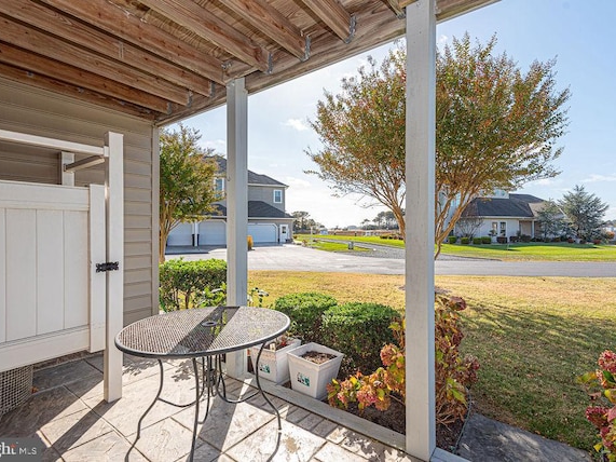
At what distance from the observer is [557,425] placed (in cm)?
218

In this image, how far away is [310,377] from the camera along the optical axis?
8.01 ft

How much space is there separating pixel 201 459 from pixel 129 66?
9.98 feet

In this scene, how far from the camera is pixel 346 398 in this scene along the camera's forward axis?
217 cm

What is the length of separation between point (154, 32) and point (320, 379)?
288cm

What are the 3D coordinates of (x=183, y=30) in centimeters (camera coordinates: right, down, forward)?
(-93, -150, 229)

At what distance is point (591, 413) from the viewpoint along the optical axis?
165 centimetres

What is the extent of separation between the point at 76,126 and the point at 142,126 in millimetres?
735

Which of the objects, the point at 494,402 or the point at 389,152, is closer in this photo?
the point at 494,402

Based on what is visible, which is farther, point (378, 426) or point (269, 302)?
point (269, 302)

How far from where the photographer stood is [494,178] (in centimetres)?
535

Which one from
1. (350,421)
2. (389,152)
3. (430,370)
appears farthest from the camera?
(389,152)

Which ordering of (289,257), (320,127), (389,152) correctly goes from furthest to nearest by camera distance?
(289,257)
(320,127)
(389,152)

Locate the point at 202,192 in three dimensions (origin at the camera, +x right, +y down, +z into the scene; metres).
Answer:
(-2.30, -0.83, 6.67)

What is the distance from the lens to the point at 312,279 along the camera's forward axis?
8.24 meters

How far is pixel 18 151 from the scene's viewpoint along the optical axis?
2905mm

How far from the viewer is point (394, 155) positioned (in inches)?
193

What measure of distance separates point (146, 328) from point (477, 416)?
2424 millimetres

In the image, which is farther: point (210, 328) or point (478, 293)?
point (478, 293)

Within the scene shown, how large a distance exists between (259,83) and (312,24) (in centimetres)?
70

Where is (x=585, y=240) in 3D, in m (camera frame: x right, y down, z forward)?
(16.60, 0.55, 18.02)

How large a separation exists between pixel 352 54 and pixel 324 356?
2.38 metres

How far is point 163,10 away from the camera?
1822 mm
